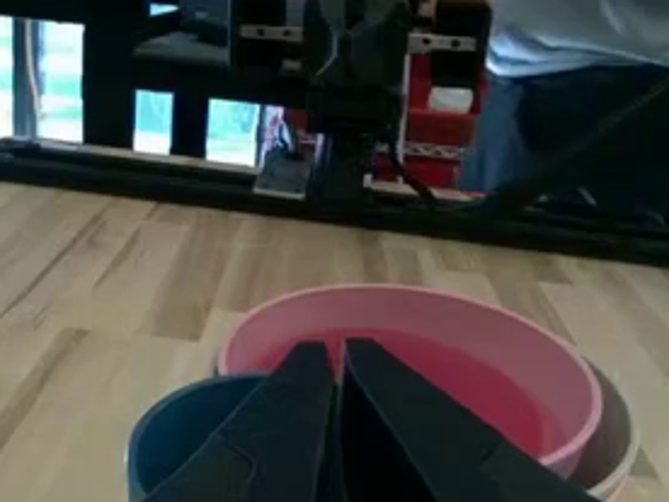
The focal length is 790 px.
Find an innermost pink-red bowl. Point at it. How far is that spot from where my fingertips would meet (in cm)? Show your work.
Where the fingertips would meet: at (327, 386), depth ~ 11.0 cm
Innermost pink-red bowl: at (498, 362), depth ~ 35.3 cm
Forward = object depth - fingertip depth = 35.3 - 11.0 = 24.3 cm
Right of the fingertips ~ 9.9 cm
Down from the fingertips ~ 3.2 cm
Straight-line distance = sqrt(forward**2 + right**2 + down**2) = sqrt(24.3**2 + 9.9**2 + 3.2**2) = 26.4 cm
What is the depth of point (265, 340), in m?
0.35
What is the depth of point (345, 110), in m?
0.70
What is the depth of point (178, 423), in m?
0.20
